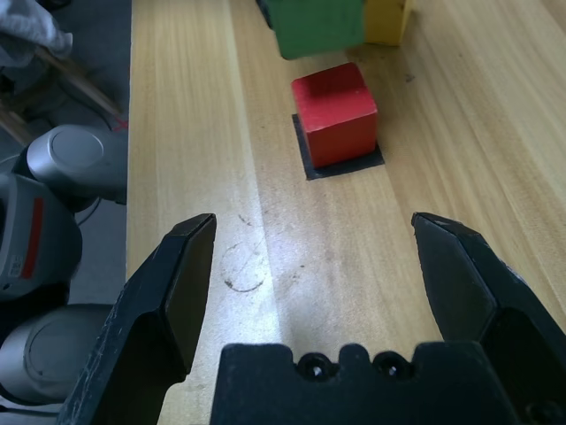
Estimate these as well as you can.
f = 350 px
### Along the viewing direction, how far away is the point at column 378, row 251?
It's about 19.1cm away.

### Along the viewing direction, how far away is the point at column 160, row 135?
It's about 25.2cm away.

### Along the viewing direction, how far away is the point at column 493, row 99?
It's about 21.7cm away.

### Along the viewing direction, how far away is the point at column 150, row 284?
It's about 8.4cm away.

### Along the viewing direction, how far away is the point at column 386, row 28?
It's about 23.6cm away.

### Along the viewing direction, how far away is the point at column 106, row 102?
It's about 129.0cm away.

